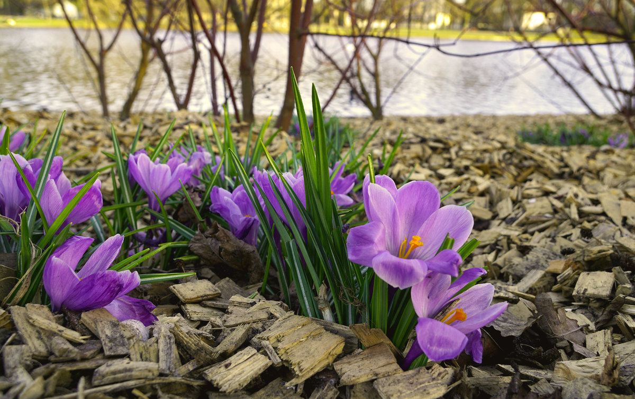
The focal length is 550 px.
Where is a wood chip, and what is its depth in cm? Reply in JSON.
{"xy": [237, 370], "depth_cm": 28.3}
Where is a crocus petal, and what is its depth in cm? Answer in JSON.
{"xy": [96, 290], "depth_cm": 29.0}
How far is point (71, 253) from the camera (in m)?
0.305
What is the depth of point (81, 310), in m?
0.302
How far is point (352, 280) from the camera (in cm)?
31.8
